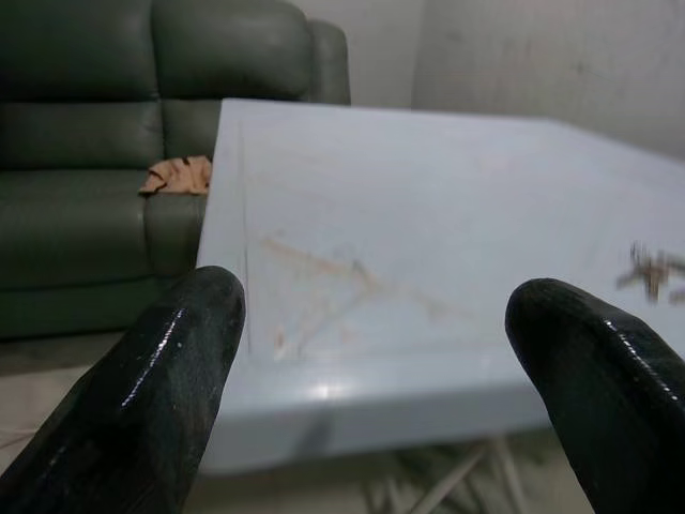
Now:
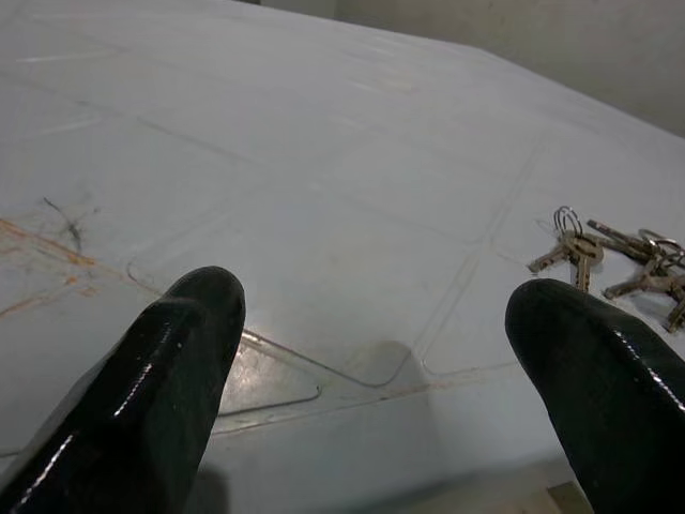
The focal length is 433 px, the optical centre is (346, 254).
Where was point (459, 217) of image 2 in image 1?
[564, 254]
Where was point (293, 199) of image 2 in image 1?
[462, 248]
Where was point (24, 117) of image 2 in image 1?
[302, 212]
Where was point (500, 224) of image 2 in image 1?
[592, 257]
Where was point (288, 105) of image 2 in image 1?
[431, 189]
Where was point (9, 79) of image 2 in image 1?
[279, 191]
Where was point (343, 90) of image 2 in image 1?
[460, 173]
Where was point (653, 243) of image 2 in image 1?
out of view
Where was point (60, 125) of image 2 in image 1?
[322, 215]
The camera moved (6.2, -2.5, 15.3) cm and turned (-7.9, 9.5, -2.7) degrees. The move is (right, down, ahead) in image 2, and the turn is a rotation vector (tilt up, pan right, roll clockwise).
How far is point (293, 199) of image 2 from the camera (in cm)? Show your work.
Match in image 1: (462, 248)
Lens distortion: small
Without the rotation = (462, 248) rotated by (7.9, -9.5, 2.7) degrees = (390, 192)
Shift in x = 390 - 293 = 97 px
Pixels from centre = 390 - 346 = 44 px
Depth = (focal length * move right - pixels from centre * move ahead) / shift = (433 * 6.2 - 44 * 15.3) / 97 = (2684.6 - 673.2) / 97 = 2011.4 / 97 = 20.7 cm
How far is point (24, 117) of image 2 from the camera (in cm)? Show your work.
Match in image 1: (302, 212)
Lens distortion: small
Without the rotation = (302, 212) rotated by (7.9, -9.5, 2.7) degrees = (229, 144)
Shift in x = 229 - 24 = 205 px
Pixels from centre = 229 - 346 = -117 px
Depth = (focal length * move right - pixels from centre * move ahead) / shift = (433 * 6.2 - (-117) * 15.3) / 205 = (2684.6 - (-1790.1)) / 205 = 4474.7 / 205 = 21.8 cm
